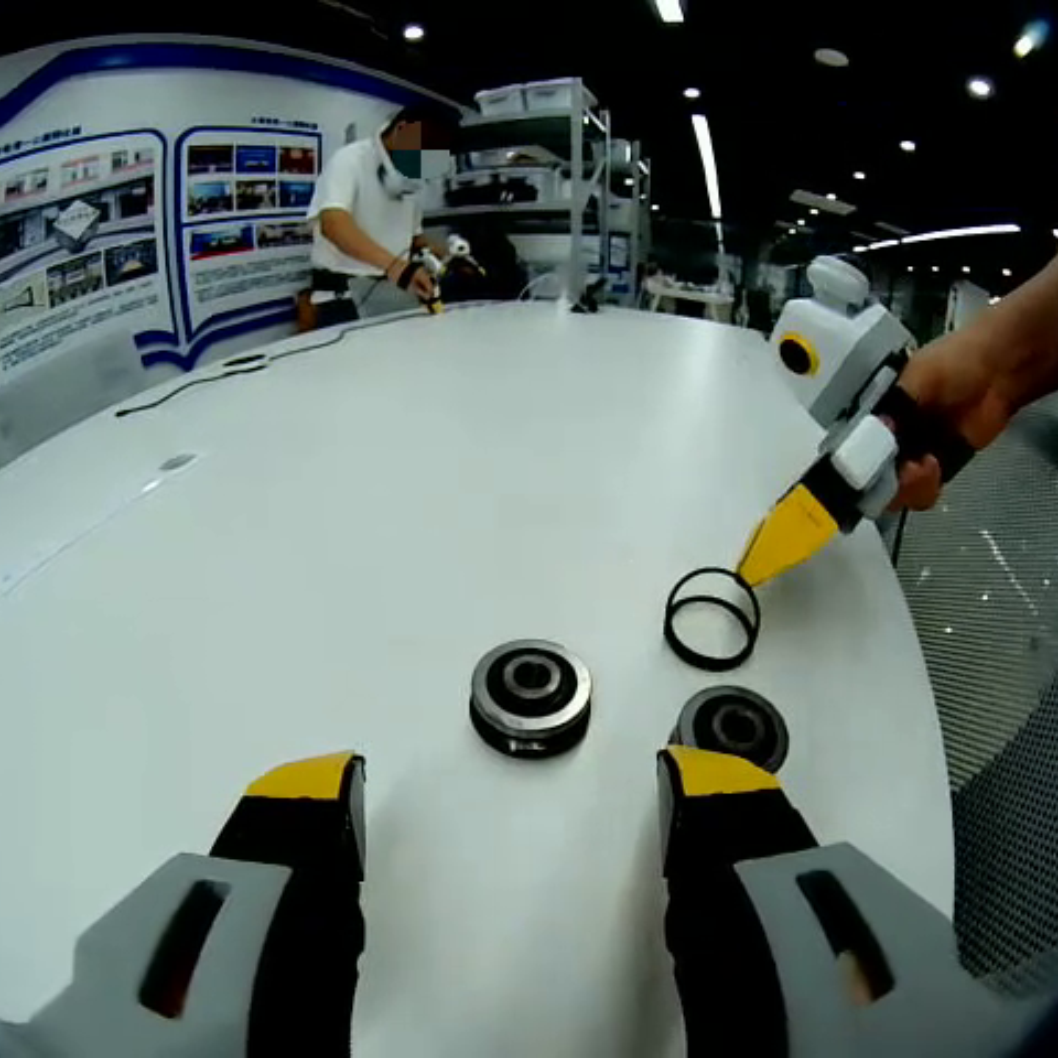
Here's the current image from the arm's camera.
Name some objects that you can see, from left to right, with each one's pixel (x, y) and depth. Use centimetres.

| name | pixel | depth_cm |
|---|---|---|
| white storage box | [521, 155] | 269.8 |
| metal bearing | [532, 697] | 14.8 |
| white storage box | [536, 252] | 233.6 |
| white storage box | [545, 181] | 190.1 |
| white storage box | [620, 210] | 266.6 |
| metal bearing | [732, 719] | 13.6 |

